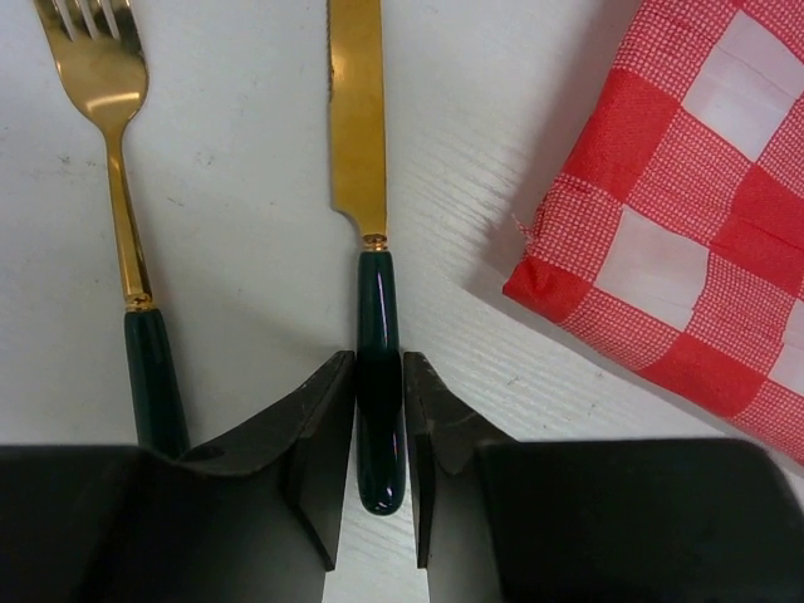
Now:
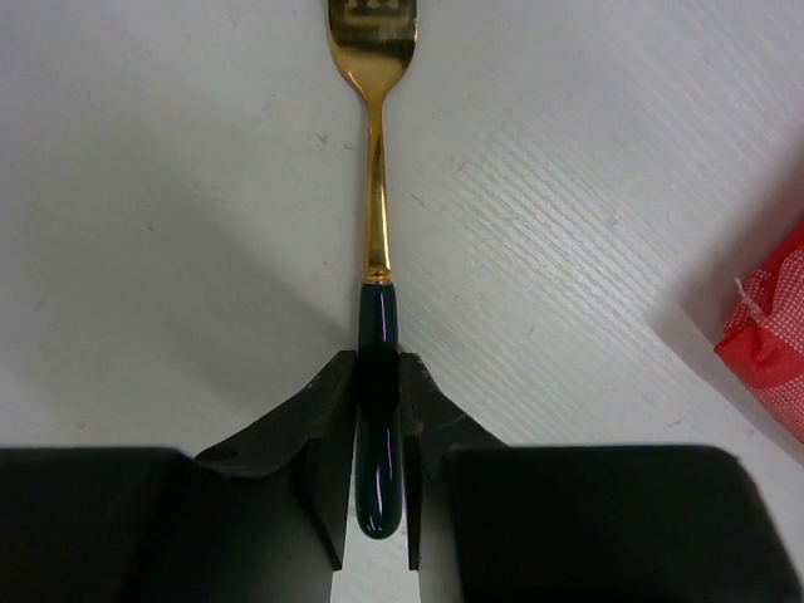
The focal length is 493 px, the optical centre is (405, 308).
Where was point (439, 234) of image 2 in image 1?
[205, 231]
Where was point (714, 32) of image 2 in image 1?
out of view
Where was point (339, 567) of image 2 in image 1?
on the gripper
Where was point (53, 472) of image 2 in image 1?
on the gripper
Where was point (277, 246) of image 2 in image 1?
[45, 274]
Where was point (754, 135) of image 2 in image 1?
[507, 69]
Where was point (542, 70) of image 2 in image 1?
[268, 51]
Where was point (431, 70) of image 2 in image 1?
[157, 74]
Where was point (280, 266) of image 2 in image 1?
[54, 293]
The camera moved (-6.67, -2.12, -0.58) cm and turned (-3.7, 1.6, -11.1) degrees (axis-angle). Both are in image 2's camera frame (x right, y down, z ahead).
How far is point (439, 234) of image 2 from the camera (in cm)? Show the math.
In image 1: (205, 231)
Lens distortion: small
With the camera's turn undone = (205, 231) rotated by (3.7, -1.6, 11.1) degrees = (208, 157)
Shift in x = 208 - 439 = -231 px
Pixels from centre = 208 - 405 = -197 px
Depth = (focal length * move right - pixels from centre * move ahead) / shift = (493 * (-6.67) - (-197) * (-0.58)) / (-231) = (-3288.31 - 114.26) / (-231) = -3402.57 / (-231) = 14.7 cm
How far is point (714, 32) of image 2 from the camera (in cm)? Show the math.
In image 1: out of view, so can't triangulate
Depth by eye ≈ 14.2 cm
